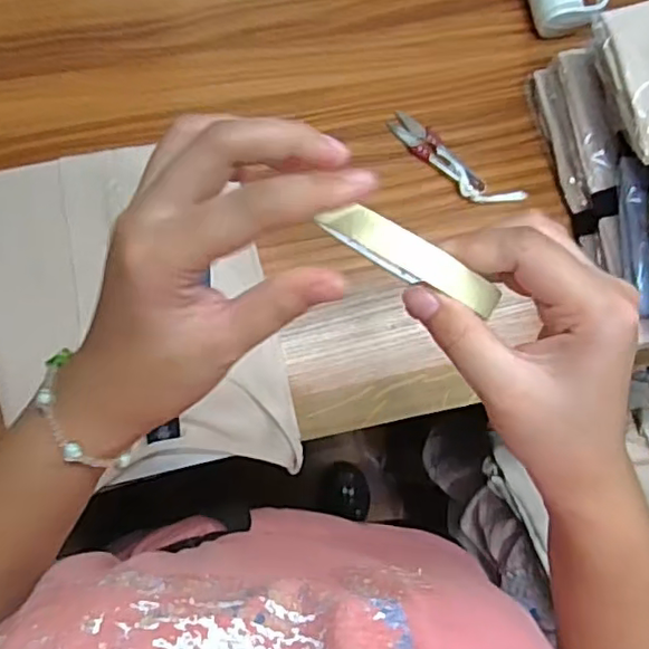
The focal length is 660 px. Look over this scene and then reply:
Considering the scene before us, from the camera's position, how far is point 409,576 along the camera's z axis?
291 mm

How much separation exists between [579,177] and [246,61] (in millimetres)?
312

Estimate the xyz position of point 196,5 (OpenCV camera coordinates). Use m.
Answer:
(-0.117, -0.285, 0.623)

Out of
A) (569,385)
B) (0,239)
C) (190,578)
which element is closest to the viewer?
(569,385)

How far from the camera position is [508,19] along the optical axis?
634 millimetres

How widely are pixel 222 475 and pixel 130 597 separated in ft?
4.032

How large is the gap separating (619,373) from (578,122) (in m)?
0.396

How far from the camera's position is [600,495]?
267mm

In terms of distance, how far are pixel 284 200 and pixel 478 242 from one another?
7.2cm

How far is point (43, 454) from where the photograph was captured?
25.6cm

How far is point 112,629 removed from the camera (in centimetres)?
22.8

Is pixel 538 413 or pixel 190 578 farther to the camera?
pixel 190 578

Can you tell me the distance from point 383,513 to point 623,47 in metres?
1.107

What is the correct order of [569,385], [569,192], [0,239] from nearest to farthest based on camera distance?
[569,385] < [0,239] < [569,192]

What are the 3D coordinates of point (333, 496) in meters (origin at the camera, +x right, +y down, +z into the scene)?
(0.018, 0.371, 1.386)

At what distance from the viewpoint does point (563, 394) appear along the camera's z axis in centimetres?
24.4

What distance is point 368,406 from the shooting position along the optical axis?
1.826ft

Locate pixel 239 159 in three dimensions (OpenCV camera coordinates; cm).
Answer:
(-2.8, -5.4, 22.5)

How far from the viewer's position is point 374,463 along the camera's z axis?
143.5 centimetres

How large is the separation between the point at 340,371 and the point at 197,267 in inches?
13.59

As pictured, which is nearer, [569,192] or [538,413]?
[538,413]

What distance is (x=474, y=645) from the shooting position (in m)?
0.246
